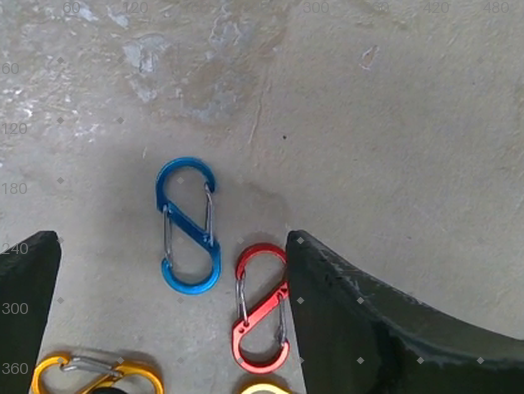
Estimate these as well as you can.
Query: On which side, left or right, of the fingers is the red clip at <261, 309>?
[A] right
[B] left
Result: A
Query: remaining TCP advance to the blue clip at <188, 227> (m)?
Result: 0.023 m
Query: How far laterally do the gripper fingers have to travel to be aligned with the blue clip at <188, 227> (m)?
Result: right by 0.005 m
